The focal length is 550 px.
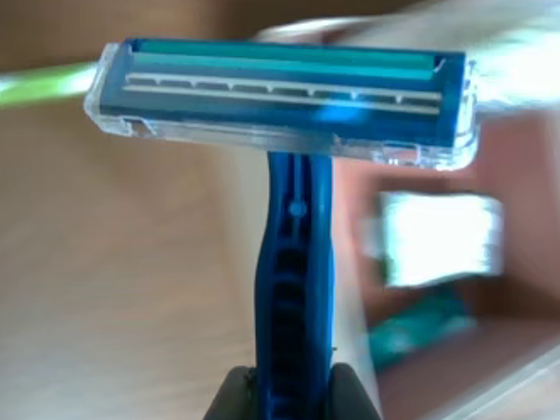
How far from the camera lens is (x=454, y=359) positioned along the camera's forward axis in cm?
32.2

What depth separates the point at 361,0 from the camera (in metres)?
0.366

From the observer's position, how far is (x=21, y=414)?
251 mm

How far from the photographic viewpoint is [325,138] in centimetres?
7.4

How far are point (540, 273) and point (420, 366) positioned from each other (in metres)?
0.105

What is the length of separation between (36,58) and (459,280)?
29.2 cm

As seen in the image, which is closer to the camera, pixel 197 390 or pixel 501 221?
pixel 197 390

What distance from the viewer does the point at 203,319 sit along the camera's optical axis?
298 mm

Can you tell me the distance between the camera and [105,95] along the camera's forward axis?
0.083m

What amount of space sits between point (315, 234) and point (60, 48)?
0.767 ft

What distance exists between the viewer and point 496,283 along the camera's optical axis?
38.9 cm

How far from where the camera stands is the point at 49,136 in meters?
0.264

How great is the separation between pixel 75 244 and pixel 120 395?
0.078m

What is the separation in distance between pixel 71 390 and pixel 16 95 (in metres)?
0.143

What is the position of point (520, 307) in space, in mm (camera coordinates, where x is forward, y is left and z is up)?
(376, -164, -66)

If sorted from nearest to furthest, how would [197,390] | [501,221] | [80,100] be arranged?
[80,100] → [197,390] → [501,221]

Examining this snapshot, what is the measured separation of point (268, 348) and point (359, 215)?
0.871 ft

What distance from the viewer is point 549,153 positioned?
0.331 metres

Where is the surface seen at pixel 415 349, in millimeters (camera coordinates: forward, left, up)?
(344, -84, -87)

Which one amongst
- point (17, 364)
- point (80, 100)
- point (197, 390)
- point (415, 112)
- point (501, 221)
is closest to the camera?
point (415, 112)

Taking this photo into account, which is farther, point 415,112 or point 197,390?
point 197,390

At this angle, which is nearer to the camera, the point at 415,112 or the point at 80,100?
the point at 415,112

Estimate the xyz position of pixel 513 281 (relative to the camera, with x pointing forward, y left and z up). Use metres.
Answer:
(0.376, -0.160, -0.049)
